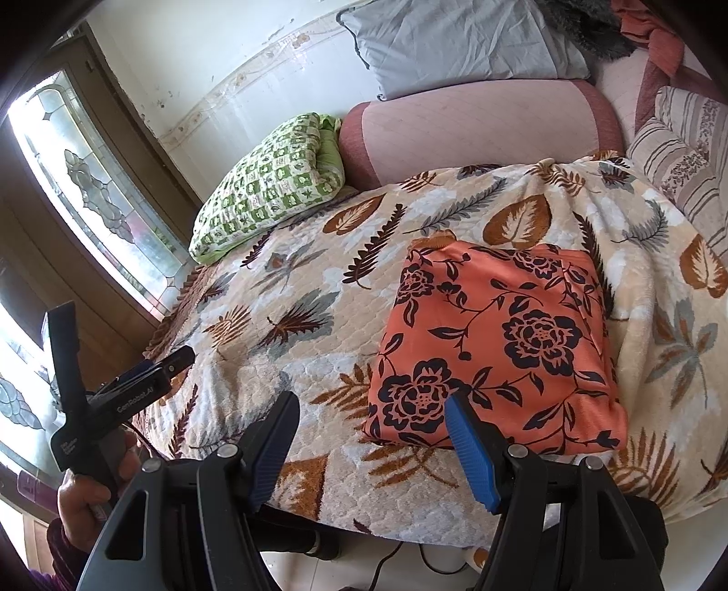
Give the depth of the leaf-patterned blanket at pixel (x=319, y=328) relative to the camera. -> 42.1 cm.
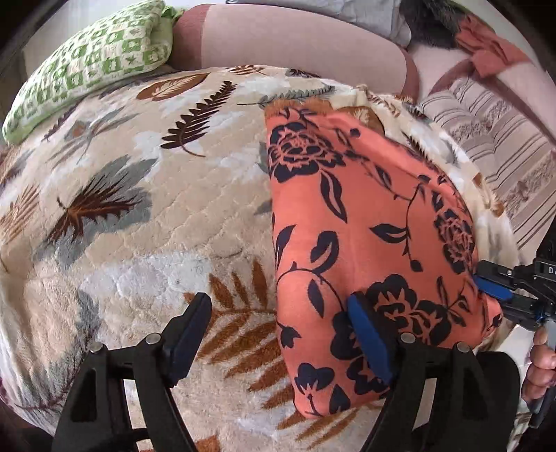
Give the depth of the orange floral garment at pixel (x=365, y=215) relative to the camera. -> 13.0 cm.
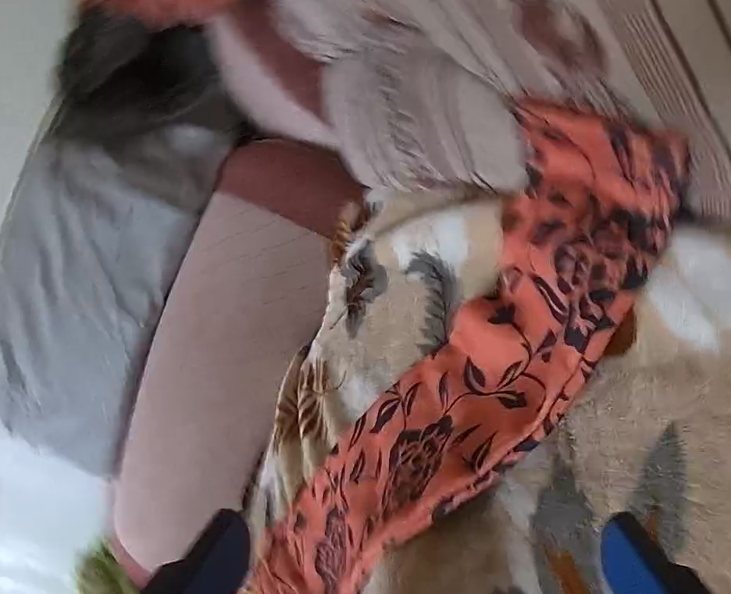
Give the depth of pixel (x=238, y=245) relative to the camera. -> 65.7 cm.
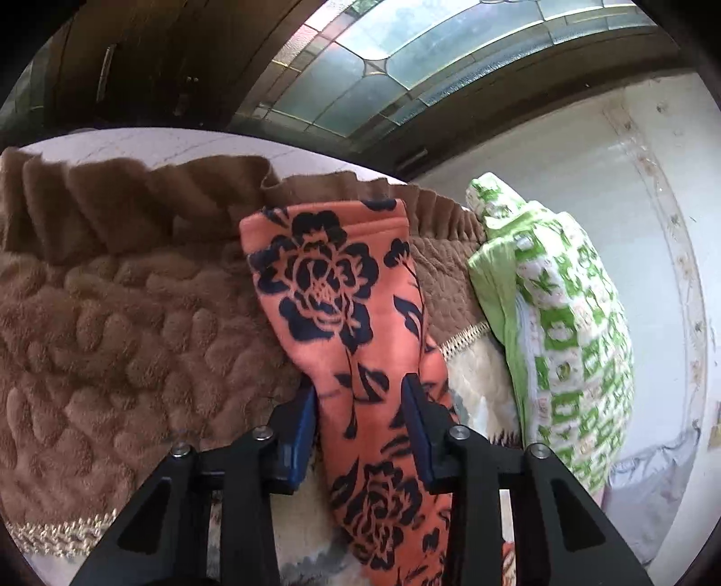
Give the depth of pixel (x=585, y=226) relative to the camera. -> 53.2 cm.
